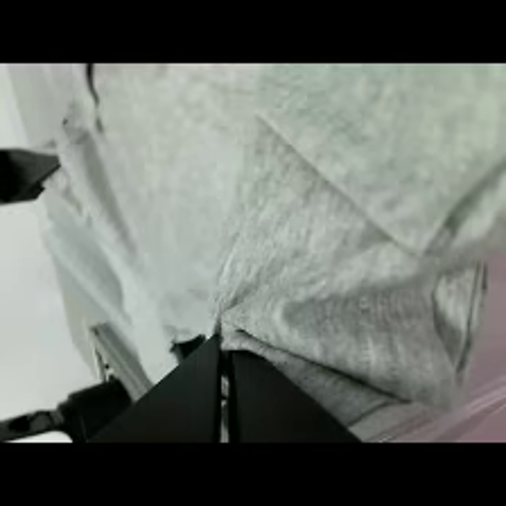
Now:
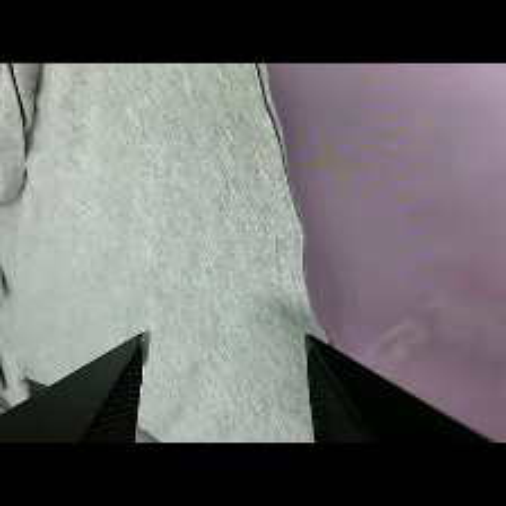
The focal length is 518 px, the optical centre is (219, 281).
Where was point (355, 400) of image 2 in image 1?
on the gripper
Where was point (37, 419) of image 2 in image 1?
on the gripper
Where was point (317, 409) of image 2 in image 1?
on the gripper
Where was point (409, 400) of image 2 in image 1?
on the gripper
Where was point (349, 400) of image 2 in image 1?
on the gripper
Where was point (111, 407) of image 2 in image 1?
on the gripper
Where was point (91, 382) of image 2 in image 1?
on the gripper
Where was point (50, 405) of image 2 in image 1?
on the gripper
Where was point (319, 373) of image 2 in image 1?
on the gripper
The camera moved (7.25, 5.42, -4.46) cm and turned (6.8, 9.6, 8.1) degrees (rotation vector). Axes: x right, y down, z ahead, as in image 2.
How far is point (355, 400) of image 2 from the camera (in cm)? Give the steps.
Same point in image 1: it moves with the camera, so can't triangulate
Depth by eye ≈ 14.5 cm
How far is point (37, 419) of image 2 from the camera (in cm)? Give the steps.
Same point in image 1: it moves with the camera, so can't triangulate
Depth by eye ≈ 13.0 cm
